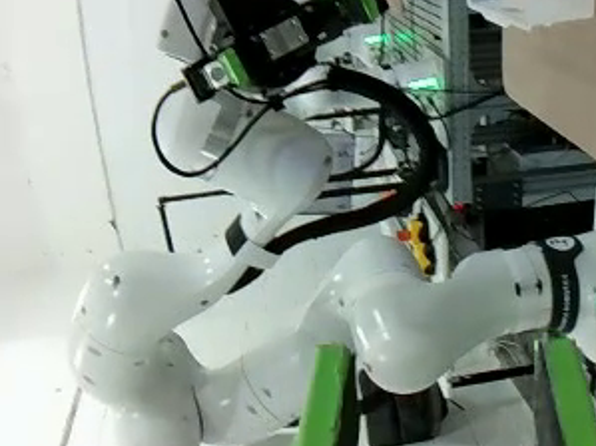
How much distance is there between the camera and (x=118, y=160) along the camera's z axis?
4513 millimetres

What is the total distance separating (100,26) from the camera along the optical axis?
13.590 ft

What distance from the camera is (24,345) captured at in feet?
13.13

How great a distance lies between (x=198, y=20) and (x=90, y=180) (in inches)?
164.44

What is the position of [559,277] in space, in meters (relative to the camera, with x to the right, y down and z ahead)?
(0.311, 0.068, 0.826)

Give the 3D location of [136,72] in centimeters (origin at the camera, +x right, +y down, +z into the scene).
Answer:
(-100.2, -90.2, 428.8)

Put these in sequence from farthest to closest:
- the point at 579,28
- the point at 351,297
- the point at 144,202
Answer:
the point at 144,202 > the point at 351,297 > the point at 579,28

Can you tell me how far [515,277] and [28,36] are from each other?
3.97 metres

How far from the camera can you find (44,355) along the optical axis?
12.859ft

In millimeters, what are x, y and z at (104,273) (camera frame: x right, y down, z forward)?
(-211, 55, 766)

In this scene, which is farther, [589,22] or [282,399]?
[282,399]

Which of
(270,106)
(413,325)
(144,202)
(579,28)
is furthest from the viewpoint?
(144,202)

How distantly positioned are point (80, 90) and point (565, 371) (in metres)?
4.47

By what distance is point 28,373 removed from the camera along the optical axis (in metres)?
3.80

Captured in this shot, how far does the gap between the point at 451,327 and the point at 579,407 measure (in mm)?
700

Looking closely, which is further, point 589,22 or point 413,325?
point 413,325

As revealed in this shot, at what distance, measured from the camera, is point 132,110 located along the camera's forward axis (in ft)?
14.38

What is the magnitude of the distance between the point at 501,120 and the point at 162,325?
5.455 feet

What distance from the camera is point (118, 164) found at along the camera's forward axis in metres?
4.52

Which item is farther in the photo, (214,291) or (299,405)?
(299,405)

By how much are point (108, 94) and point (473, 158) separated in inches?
114.18

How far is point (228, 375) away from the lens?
0.90m

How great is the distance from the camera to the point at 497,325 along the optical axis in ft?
2.71
